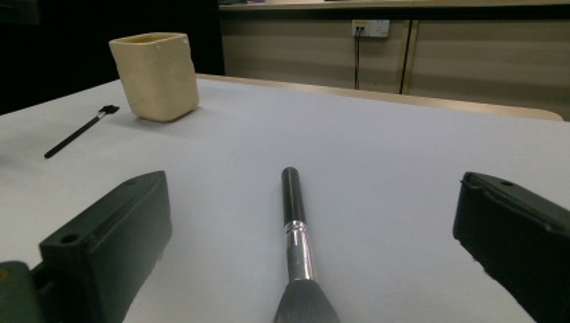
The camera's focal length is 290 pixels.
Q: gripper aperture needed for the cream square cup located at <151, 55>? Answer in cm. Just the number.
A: 10
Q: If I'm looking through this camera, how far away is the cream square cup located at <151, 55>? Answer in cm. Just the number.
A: 36
